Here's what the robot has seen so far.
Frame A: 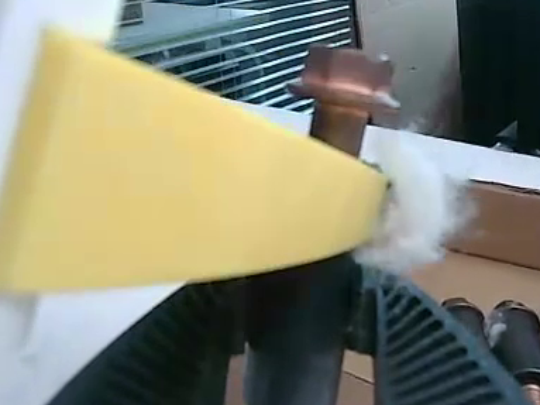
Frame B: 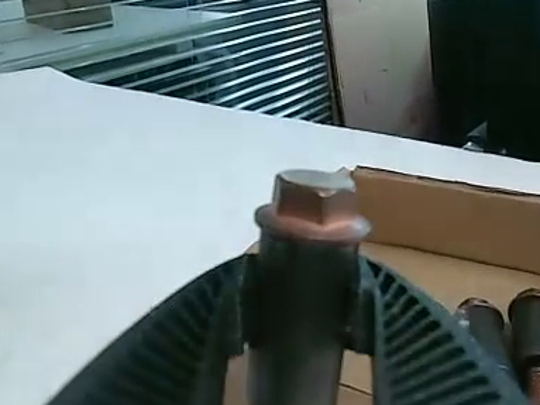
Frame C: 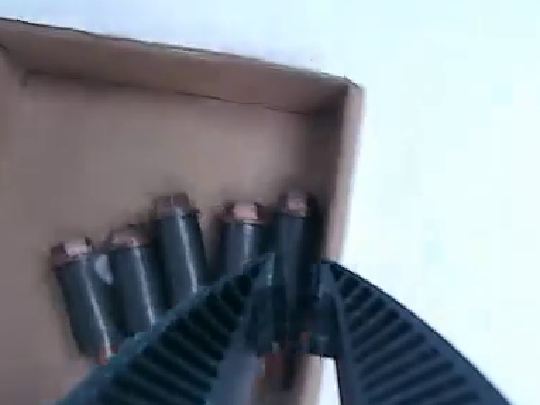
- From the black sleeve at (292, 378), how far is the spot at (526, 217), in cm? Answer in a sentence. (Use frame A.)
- The actual distance between the black sleeve at (292, 378) and the spot at (526, 217) is close to 20.3 centimetres.
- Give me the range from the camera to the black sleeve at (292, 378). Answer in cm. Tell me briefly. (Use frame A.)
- The depth of the black sleeve at (292, 378) is 11.9 centimetres.
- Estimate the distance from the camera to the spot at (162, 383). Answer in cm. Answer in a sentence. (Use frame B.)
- Looking through the camera, the spot at (162, 383) is about 9.4 centimetres away.
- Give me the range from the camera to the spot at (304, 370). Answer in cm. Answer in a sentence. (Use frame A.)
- In camera coordinates, the spot at (304, 370) has a depth of 11.9 centimetres.
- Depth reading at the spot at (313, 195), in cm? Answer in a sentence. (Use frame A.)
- The spot at (313, 195) has a depth from the camera of 8.7 centimetres.
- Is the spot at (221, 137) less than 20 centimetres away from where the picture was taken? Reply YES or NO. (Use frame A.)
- YES
